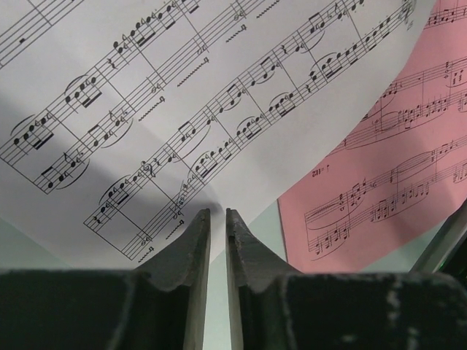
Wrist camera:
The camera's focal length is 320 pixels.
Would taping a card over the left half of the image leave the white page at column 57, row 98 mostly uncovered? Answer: No.
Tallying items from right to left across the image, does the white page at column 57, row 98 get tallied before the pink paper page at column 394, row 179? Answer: No.
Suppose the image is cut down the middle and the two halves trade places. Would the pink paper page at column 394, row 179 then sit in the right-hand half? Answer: No.
